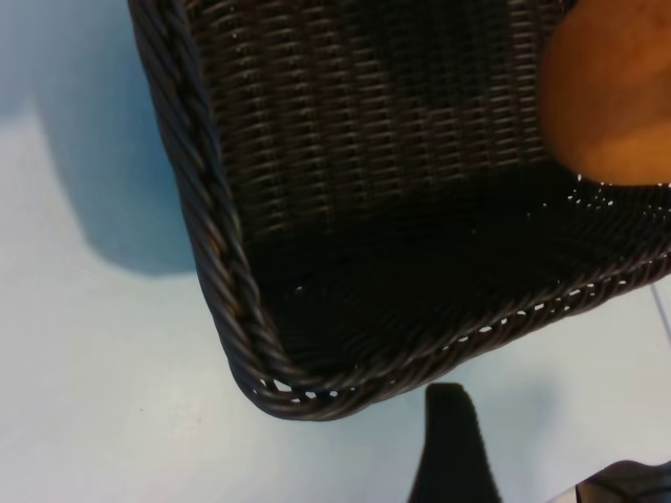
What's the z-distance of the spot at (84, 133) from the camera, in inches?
The depth is 4.7 inches.

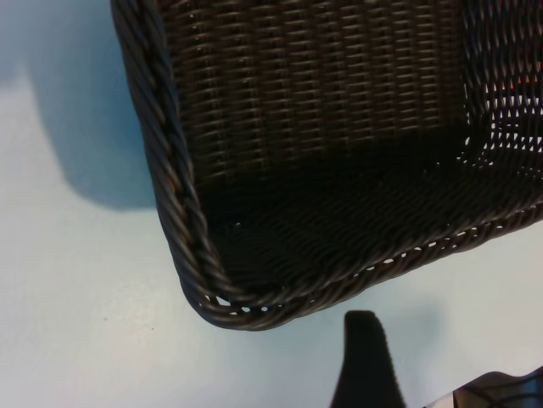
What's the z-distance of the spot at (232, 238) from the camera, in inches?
The depth is 5.4 inches.

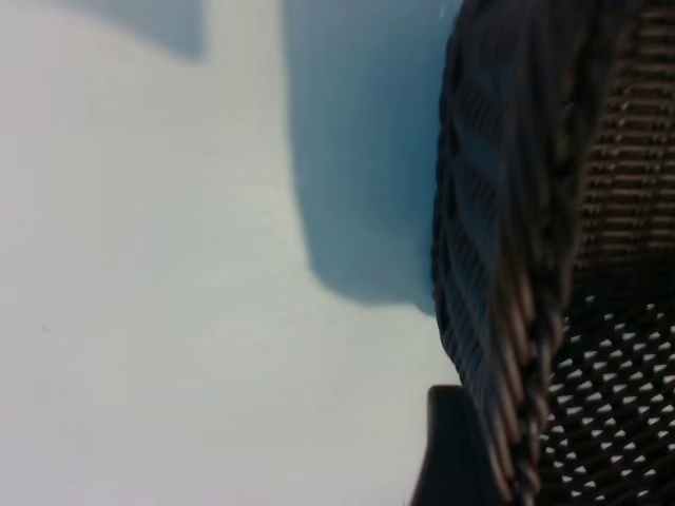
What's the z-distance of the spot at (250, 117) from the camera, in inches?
The depth is 4.3 inches.

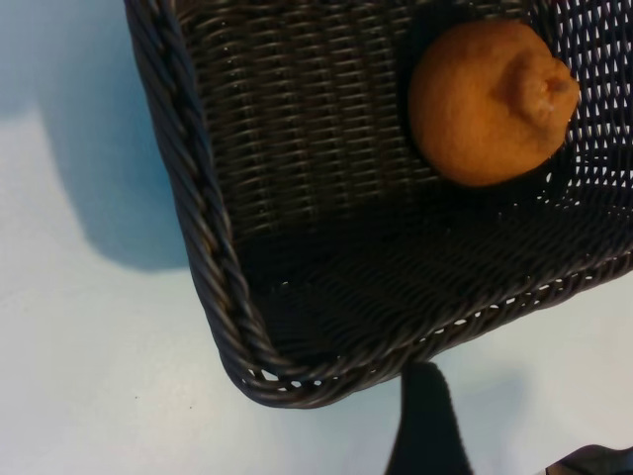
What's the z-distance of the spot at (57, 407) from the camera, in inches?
The depth is 5.0 inches.

